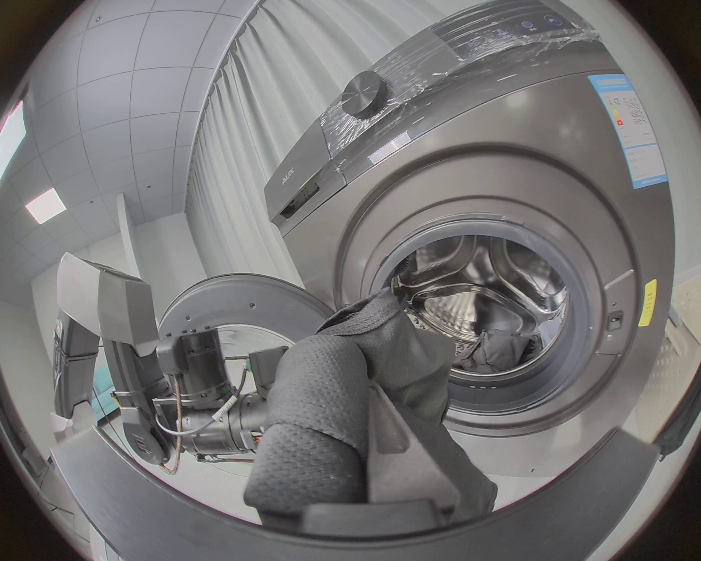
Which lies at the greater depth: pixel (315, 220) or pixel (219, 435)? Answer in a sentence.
Of pixel (315, 220) and pixel (219, 435), the more remote from the camera is pixel (315, 220).

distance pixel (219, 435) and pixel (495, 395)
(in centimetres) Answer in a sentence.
A straight line from pixel (219, 435) to pixel (495, 395) would be 39.3 cm long.

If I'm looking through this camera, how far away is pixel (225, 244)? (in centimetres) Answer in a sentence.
Measured from the camera, pixel (225, 244) is 199.4 cm away.

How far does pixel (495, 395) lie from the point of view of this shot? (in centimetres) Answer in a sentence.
Pixel (495, 395) has a depth from the camera of 24.8 cm.

